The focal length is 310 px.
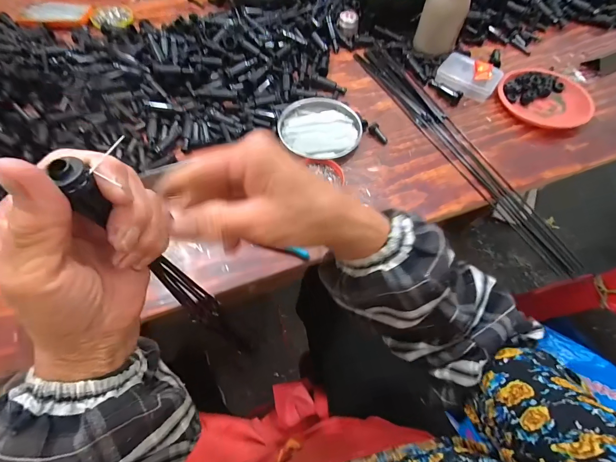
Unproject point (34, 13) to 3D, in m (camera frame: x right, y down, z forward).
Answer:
(-0.595, -0.472, 0.681)

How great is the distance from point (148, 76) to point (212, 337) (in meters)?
0.826

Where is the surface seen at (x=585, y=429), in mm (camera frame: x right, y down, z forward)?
(161, 115, 182)

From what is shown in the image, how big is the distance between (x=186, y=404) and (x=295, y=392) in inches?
15.46

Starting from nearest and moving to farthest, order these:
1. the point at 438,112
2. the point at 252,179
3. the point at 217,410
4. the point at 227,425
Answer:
the point at 252,179 < the point at 227,425 < the point at 438,112 < the point at 217,410

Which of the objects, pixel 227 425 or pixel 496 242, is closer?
pixel 227 425

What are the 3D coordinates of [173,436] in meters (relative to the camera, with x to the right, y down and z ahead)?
(-0.095, 0.145, 0.221)

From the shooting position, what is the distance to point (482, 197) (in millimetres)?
474

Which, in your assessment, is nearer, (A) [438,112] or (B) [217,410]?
(A) [438,112]

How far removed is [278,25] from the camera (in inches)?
26.04

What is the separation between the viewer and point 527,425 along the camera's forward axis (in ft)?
0.664

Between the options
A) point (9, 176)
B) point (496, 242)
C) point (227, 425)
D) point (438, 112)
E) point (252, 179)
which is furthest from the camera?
point (496, 242)

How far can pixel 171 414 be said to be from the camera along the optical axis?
0.218m

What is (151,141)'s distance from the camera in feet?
1.657

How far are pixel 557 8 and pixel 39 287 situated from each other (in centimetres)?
101.3

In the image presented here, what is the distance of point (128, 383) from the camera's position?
20.3cm

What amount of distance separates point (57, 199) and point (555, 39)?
92.2 cm

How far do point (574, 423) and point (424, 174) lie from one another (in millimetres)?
369

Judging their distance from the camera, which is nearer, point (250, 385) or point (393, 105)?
point (393, 105)

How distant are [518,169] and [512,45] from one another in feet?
1.115

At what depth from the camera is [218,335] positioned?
1.082 meters

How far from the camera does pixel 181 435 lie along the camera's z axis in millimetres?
226

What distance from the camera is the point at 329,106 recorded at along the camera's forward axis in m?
0.552
